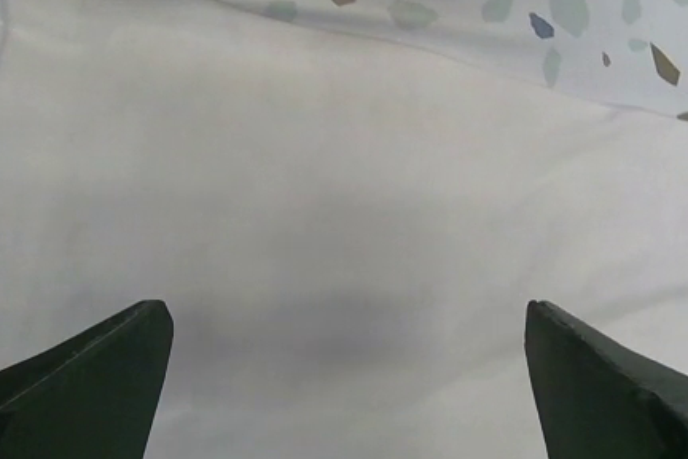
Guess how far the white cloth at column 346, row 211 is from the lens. Its depth is about 20 cm.
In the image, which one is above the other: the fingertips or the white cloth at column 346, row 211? In the image, the white cloth at column 346, row 211 is above the fingertips.
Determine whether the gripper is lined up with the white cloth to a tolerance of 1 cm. no
